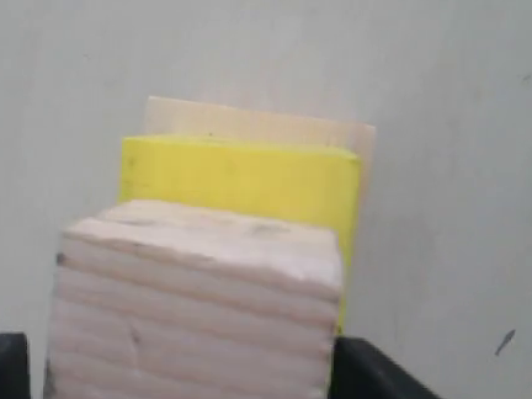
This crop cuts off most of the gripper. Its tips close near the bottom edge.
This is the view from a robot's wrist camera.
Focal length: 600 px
Operator question: how far should I jog the arm left/right and up/down to center on the grainy grey-tan cube at <189, 371>, in cm?
Right by 0.0 cm, up by 1.3 cm.
What distance separates the grainy grey-tan cube at <189, 371> from the camera?
A) 3.0 cm B) 5.5 cm C) 10.0 cm D) 1.6 cm
C
